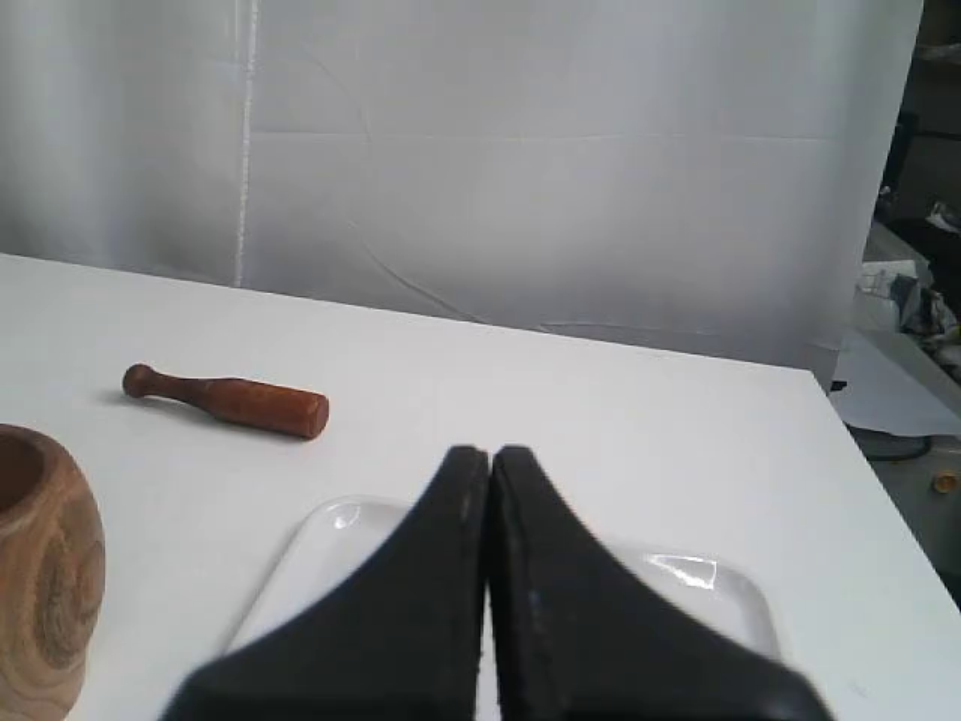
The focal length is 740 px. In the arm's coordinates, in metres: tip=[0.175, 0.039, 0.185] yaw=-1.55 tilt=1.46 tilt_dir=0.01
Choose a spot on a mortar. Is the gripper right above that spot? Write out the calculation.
Mortar: pixel (38, 571)
Going straight down, the gripper lands: below the image
Gap right in the image ~ -0.140 m
Gap up in the image ~ 0.101 m
Image right, in the arm's axes = (cos(yaw), sin(yaw)) = (cos(-1.55), sin(-1.55)) = (0.021, -1.000)
Image up, in the arm's axes = (-sin(yaw), cos(yaw)) = (1.000, 0.021)
Move = gap right * image right + gap up * image up = -0.140 * (0.021, -1.000) + 0.101 * (1.000, 0.021) = (0.098, 0.142) m
New position = tip + move = (0.175, 0.039) + (0.098, 0.142) = (0.273, 0.181) m
Length of the move = sqrt(0.098**2 + 0.142**2) = 0.173 m
Lined up (within 0.02 m)? 0.173 >= 0.02, so no
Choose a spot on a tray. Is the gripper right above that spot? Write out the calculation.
Tray: pixel (338, 532)
Going straight down, the gripper lands: below the image
Gap right in the image ~ -0.059 m
Gap up in the image ~ 0.240 m
Image right, in the arm's axes = (cos(yaw), sin(yaw)) = (cos(-1.55), sin(-1.55)) = (0.021, -1.000)
Image up, in the arm's axes = (-sin(yaw), cos(yaw)) = (1.000, 0.021)
Move = gap right * image right + gap up * image up = -0.059 * (0.021, -1.000) + 0.240 * (1.000, 0.021) = (0.239, 0.064) m
New position = tip + move = (0.175, 0.039) + (0.239, 0.064) = (0.414, 0.103) m
Length of the move = sqrt(0.239**2 + 0.064**2) = 0.247 m
Lined up (within 0.02 m)? 0.247 >= 0.02, so no
